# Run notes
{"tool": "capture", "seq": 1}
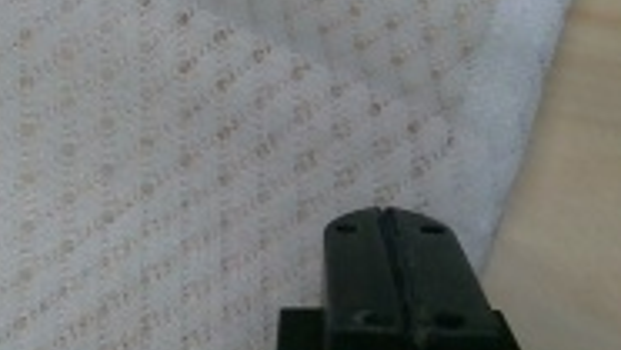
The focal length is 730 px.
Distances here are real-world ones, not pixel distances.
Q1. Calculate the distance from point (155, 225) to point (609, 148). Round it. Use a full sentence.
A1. From point (155, 225) to point (609, 148) it is 10 cm.

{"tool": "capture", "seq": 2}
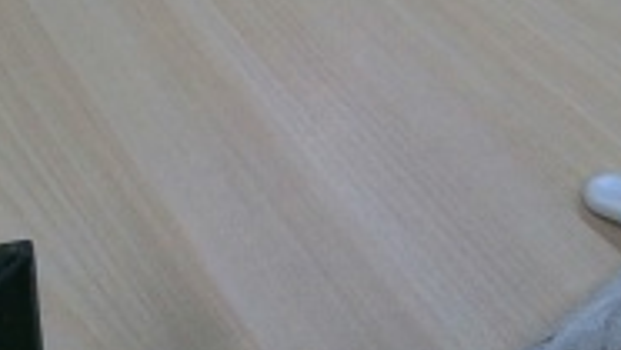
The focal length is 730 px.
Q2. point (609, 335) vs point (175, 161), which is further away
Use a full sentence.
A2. Between point (175, 161) and point (609, 335), the one that lies farther from the camera is point (175, 161).

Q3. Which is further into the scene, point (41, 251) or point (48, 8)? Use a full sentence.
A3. From the camera's viewpoint, the farther of point (41, 251) and point (48, 8) is point (48, 8).

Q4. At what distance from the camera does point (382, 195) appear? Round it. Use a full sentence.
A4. From where the picture was taken, point (382, 195) is about 16 cm away.

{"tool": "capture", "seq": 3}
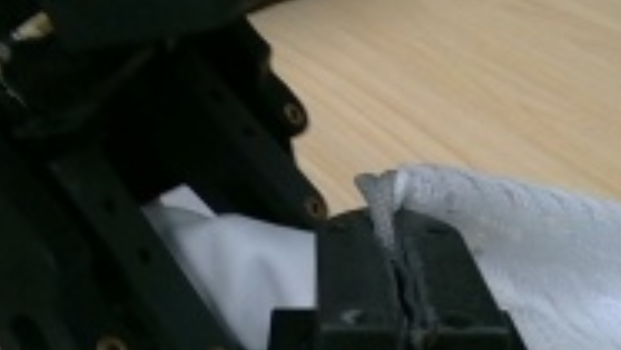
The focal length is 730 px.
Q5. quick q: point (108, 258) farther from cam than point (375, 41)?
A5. no

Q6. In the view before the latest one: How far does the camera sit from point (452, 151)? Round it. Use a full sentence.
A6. The estimated depth of point (452, 151) from the camera is 17 cm.

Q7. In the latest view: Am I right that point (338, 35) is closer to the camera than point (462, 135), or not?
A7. no

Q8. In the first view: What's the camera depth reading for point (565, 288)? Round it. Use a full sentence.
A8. Seen from the camera, point (565, 288) lies at a depth of 15 cm.

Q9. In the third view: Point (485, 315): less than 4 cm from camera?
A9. no

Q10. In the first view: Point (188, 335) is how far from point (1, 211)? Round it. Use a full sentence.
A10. The Euclidean distance from point (1, 211) to point (188, 335) measures 5 cm.

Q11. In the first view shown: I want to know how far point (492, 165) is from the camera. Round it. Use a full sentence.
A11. The picture puts point (492, 165) at a depth of 16 cm.

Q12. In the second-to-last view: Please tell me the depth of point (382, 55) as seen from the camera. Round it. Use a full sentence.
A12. In camera coordinates, point (382, 55) has a depth of 18 cm.

